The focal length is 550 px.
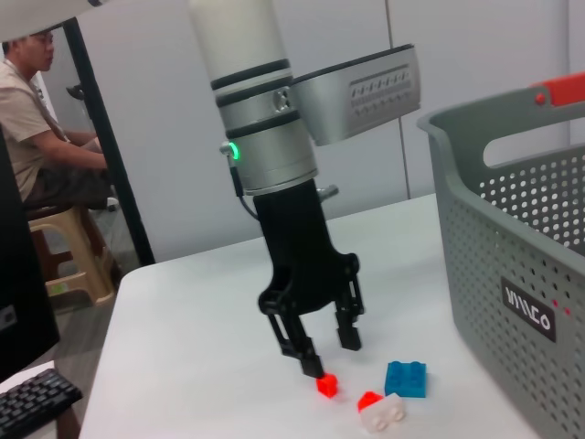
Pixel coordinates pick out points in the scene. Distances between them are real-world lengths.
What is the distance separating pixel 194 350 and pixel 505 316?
0.313 meters

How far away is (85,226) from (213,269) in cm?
193.0

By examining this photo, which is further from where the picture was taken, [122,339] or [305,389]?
[122,339]

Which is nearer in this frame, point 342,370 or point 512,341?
point 512,341

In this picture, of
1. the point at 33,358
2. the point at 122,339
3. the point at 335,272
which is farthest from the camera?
the point at 33,358

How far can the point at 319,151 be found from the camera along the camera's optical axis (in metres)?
0.787

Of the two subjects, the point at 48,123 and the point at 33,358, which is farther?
the point at 48,123

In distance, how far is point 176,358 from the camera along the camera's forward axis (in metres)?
0.551

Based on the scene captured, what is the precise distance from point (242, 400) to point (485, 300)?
21.8cm

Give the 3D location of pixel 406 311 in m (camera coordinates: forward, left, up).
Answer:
(0.546, -0.107, -0.087)

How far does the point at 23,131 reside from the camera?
202.7 cm

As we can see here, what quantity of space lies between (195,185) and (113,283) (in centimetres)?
189.0

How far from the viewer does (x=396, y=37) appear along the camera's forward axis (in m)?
0.735

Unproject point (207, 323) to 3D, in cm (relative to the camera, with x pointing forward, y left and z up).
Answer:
(60.1, 9.7, -10.9)

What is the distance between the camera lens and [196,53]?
0.720 meters

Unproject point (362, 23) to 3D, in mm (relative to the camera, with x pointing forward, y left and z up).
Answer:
(724, -84, 259)

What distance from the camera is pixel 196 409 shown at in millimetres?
476

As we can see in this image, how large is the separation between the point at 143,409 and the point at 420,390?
0.240 meters

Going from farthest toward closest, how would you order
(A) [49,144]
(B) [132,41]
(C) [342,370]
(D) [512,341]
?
(A) [49,144], (B) [132,41], (C) [342,370], (D) [512,341]

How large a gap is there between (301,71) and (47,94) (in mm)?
3049

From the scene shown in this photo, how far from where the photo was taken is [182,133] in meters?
0.760

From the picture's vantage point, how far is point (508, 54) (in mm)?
756

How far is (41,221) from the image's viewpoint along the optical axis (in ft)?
7.507
